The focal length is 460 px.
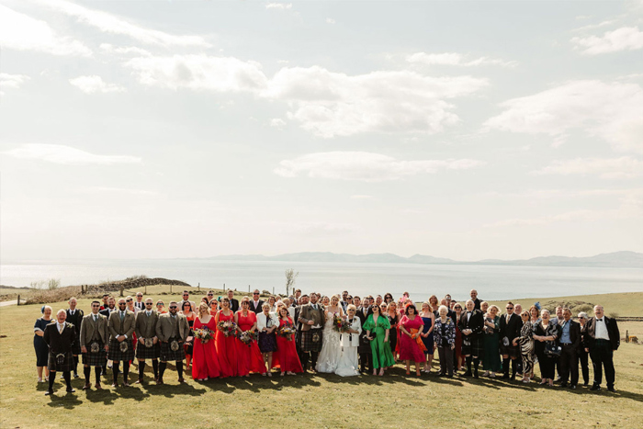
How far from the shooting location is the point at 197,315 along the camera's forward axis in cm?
1245

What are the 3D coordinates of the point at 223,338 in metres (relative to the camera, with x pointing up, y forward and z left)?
(-3.35, 12.39, 2.64)

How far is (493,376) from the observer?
514 inches

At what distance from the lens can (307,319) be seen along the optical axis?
13312 millimetres

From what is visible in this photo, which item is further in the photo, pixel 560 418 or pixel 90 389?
pixel 90 389

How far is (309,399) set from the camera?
10.4 meters

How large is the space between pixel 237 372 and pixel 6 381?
243 inches

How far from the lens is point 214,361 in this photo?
40.1 ft

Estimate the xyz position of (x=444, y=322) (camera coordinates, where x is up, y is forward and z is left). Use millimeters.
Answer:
(-3047, 12883, -3447)

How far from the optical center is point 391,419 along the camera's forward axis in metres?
8.97

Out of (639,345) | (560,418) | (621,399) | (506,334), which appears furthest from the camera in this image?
(639,345)

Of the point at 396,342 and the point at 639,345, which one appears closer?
the point at 396,342

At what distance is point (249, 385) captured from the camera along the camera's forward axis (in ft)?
38.3

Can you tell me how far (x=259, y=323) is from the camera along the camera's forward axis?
12703mm

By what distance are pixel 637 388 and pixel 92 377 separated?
14.7 m

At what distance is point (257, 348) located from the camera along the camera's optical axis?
12.8 metres

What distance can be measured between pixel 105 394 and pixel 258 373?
4016 mm

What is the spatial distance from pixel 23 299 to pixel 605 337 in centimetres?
4748

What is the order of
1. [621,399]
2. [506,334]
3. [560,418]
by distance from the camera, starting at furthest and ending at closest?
[506,334] → [621,399] → [560,418]

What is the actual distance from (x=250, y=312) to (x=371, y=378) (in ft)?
12.5

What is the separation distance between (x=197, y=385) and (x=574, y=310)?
4381cm

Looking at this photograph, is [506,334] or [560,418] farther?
[506,334]

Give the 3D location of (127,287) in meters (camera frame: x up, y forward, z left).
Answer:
(-7.83, 48.84, 20.70)
